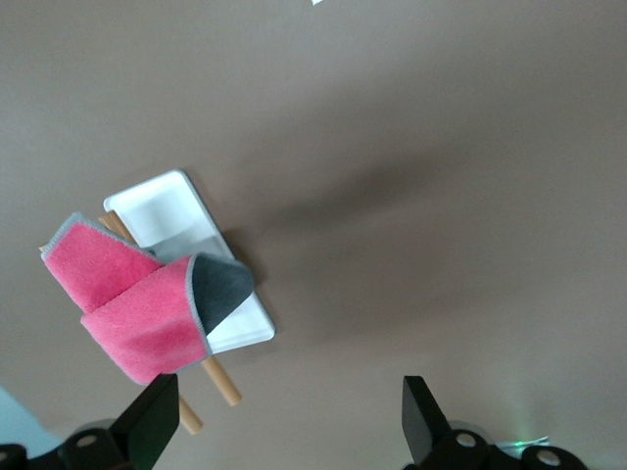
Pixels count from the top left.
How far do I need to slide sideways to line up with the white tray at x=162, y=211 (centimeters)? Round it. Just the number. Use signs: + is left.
16
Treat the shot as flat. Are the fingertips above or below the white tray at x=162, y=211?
Below.
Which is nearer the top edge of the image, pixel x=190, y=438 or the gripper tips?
The gripper tips.
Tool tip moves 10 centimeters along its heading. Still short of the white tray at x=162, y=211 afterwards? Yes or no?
Yes.
